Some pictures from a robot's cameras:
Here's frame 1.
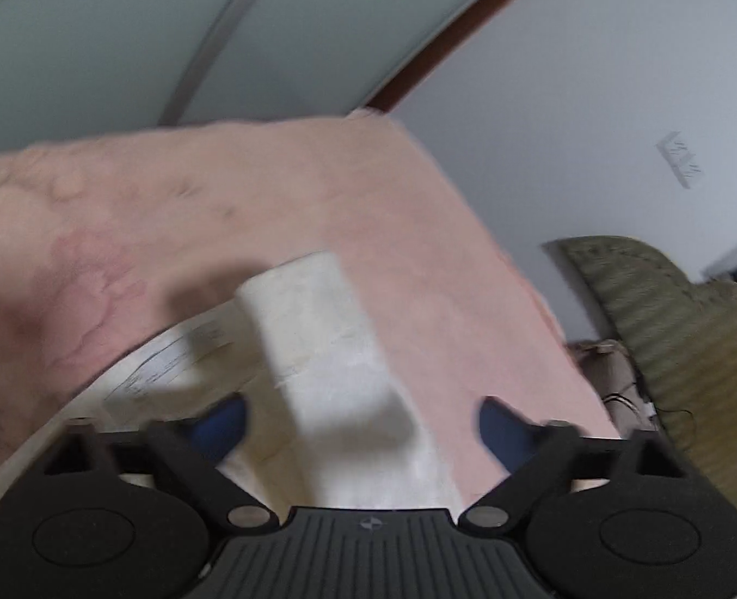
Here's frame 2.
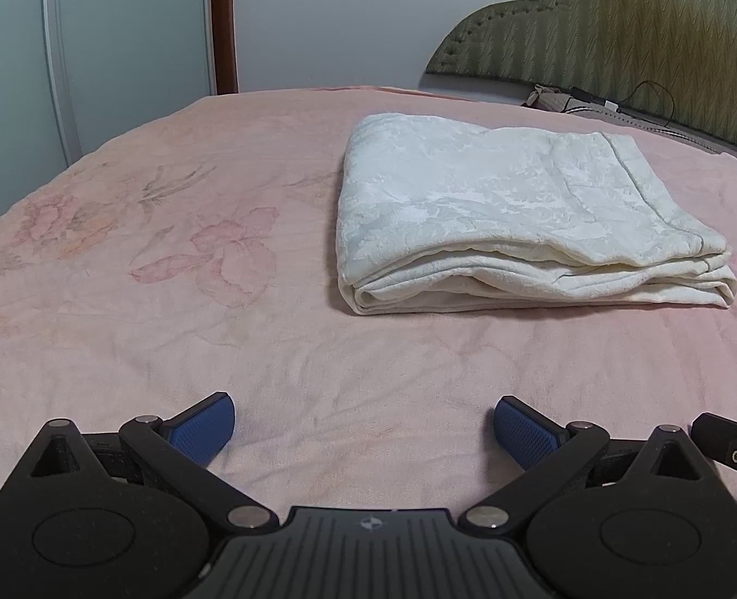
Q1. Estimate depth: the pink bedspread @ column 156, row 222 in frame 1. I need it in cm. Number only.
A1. 19.0

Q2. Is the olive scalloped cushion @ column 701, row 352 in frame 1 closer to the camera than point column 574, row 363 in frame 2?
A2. No

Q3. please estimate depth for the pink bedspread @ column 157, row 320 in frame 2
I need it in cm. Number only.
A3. 18.0

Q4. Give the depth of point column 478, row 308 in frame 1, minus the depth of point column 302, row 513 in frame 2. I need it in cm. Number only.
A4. 35.6

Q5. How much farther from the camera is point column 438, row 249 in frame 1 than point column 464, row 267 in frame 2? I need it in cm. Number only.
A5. 24.3

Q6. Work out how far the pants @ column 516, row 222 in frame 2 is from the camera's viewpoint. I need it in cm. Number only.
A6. 18.4

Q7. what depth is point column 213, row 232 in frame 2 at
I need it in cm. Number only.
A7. 24.5

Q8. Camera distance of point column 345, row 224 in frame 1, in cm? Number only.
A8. 31.9

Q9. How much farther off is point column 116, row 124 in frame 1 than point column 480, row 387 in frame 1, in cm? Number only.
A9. 20.0

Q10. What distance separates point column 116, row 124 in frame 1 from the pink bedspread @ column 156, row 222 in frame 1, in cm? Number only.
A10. 54.5

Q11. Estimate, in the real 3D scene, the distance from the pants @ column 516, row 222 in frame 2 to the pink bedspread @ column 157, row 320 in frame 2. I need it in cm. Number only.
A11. 18.1

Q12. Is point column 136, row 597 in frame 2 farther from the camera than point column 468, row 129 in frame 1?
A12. No

